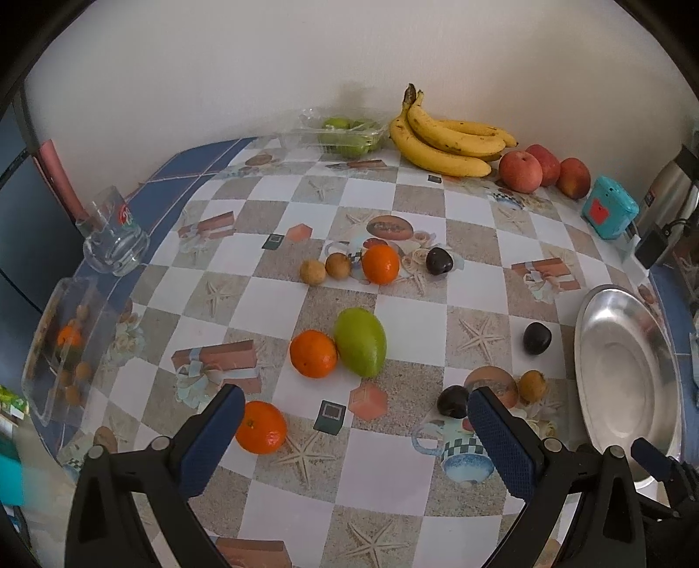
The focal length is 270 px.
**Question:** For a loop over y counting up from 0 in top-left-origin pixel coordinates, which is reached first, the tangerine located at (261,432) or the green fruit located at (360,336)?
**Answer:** the green fruit

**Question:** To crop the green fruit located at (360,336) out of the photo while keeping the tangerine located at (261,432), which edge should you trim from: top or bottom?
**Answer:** top

